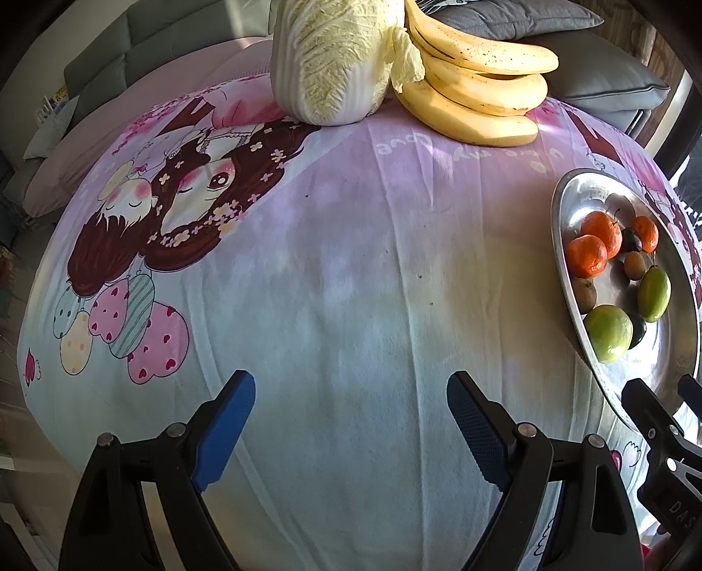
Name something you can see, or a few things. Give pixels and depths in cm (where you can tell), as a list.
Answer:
- napa cabbage (332, 61)
- cartoon-print cloth (350, 261): 17.3 cm

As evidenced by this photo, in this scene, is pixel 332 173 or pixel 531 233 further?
pixel 332 173

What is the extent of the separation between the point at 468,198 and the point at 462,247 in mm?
47

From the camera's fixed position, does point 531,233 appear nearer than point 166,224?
Yes

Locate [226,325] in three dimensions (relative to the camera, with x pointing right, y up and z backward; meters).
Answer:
(-0.080, -0.025, -0.161)

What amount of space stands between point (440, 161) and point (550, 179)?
112 mm

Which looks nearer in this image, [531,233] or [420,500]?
[420,500]

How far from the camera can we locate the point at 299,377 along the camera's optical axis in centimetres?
14.5

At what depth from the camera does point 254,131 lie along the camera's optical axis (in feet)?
0.803

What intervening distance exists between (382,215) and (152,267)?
0.193m

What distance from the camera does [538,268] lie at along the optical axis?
0.161 metres

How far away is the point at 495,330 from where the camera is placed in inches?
5.79

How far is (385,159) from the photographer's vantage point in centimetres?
20.7

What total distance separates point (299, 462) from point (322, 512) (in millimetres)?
33

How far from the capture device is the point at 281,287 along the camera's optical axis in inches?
6.67

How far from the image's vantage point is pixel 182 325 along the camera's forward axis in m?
0.163

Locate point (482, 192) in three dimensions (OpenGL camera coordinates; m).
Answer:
(0.104, 0.075, -0.191)

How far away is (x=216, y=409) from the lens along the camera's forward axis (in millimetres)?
78
